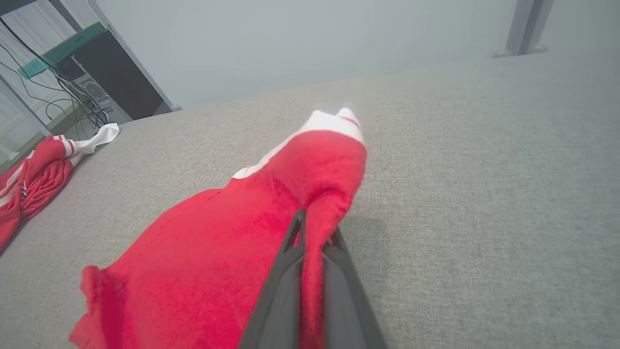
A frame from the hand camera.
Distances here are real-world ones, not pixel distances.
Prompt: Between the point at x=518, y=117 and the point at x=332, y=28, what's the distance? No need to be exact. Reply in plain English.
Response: distance from the point at x=518, y=117 to the point at x=332, y=28 is roughly 468 millimetres

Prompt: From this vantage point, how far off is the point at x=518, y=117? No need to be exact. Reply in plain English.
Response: The image puts the point at x=518, y=117 at a depth of 194 millimetres.

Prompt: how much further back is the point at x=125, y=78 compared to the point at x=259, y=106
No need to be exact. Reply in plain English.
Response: The front-to-back separation from the point at x=259, y=106 back to the point at x=125, y=78 is 970 millimetres.

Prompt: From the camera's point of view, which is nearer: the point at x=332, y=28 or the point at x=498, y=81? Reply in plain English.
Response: Between the point at x=332, y=28 and the point at x=498, y=81, the one that comes first in depth is the point at x=498, y=81.

